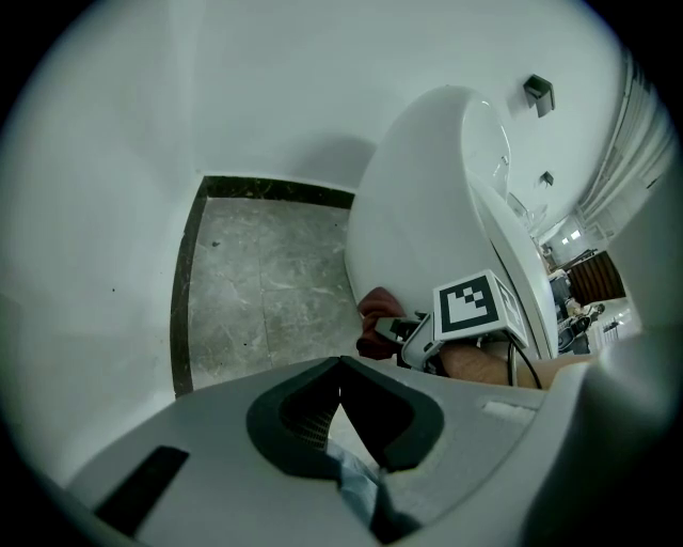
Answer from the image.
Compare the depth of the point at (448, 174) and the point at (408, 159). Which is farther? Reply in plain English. The point at (408, 159) lies farther out.
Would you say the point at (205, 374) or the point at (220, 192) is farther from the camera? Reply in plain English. The point at (220, 192) is deeper.
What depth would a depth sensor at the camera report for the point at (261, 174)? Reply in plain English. That's 0.484 meters.
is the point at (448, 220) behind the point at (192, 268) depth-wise no
